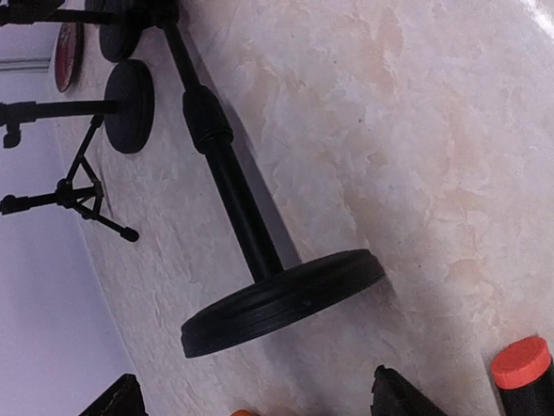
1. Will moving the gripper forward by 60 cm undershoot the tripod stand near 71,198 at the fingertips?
no
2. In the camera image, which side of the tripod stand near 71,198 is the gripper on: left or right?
right
